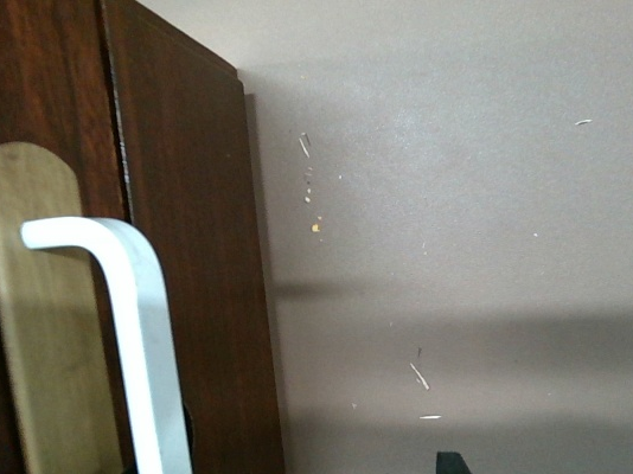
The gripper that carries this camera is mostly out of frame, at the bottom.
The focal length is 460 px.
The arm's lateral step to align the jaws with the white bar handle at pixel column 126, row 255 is 0.040 metres to the left.
